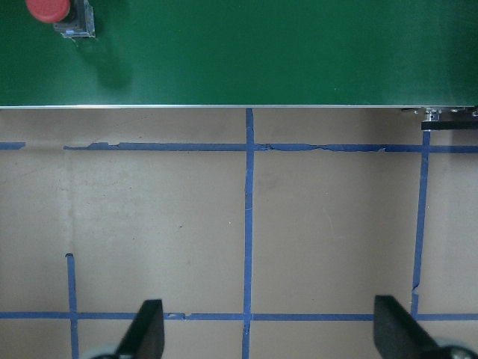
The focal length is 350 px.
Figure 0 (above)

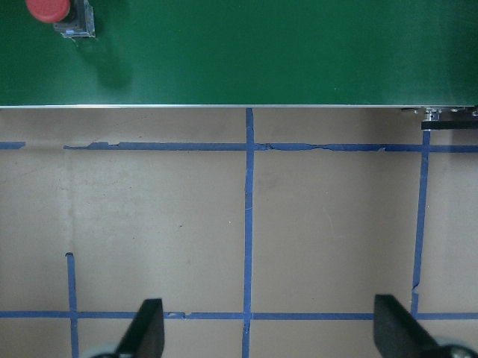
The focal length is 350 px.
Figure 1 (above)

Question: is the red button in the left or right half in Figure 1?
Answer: left

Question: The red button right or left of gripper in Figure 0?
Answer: left

